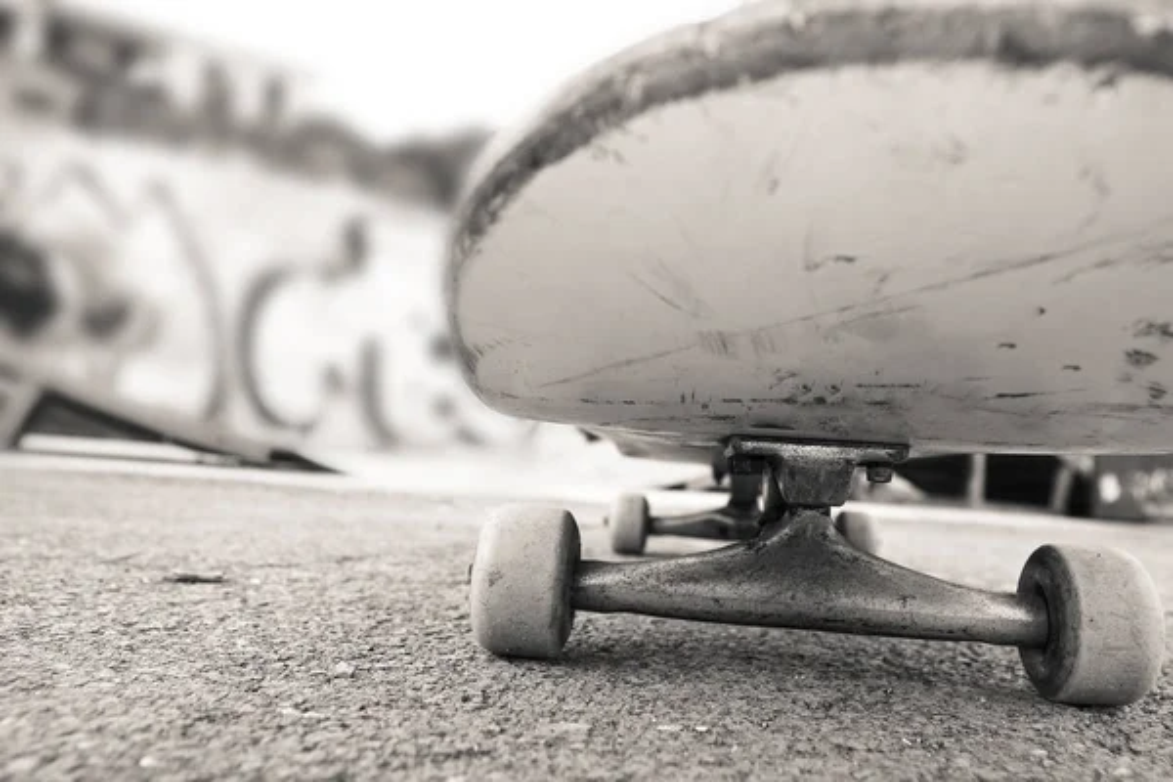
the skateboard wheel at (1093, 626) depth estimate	39.9 cm
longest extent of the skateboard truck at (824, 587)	21.2 cm
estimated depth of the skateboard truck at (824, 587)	42.1 cm
